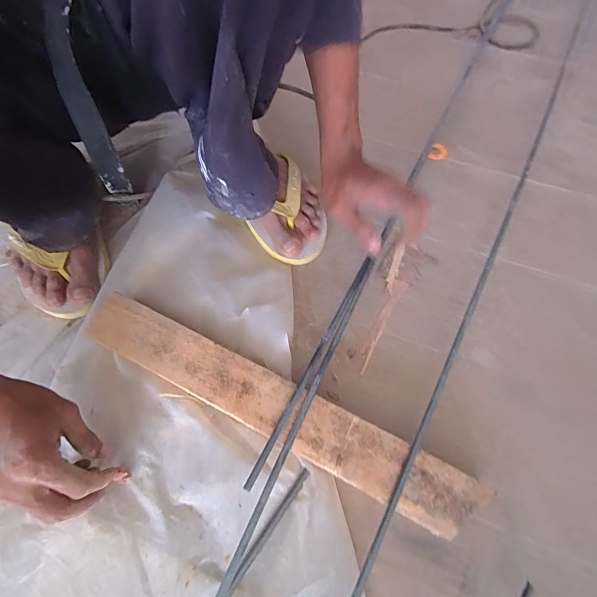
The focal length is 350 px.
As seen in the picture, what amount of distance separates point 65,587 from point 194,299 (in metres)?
0.27

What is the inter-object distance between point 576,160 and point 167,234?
607 millimetres

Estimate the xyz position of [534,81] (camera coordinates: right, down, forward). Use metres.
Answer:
(0.380, -0.349, 0.587)

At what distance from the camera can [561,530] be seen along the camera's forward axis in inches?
12.27

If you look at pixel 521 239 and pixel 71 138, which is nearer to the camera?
pixel 71 138

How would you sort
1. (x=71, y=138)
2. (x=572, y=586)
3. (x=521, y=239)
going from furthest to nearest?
(x=521, y=239)
(x=71, y=138)
(x=572, y=586)

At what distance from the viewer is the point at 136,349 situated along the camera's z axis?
0.35 metres

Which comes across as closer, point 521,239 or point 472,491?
point 472,491

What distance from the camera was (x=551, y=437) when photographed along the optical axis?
352 millimetres

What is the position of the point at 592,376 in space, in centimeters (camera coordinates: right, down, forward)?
(32.4, 8.7, 38.8)

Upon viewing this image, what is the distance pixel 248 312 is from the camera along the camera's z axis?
15.11 inches

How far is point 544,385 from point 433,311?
138 millimetres

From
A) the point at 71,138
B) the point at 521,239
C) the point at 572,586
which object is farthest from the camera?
the point at 521,239

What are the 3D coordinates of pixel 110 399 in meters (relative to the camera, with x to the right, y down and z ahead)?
(-0.192, 0.103, 0.355)

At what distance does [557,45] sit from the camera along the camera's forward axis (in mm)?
631

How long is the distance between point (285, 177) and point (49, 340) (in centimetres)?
33.1

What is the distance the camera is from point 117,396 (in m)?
0.36

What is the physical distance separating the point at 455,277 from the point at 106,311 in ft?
1.32

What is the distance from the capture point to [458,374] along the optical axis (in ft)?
1.25

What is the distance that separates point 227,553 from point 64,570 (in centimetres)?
13.2

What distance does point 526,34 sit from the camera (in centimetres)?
67.0

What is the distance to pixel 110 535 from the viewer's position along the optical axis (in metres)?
0.29

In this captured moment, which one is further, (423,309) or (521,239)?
(521,239)
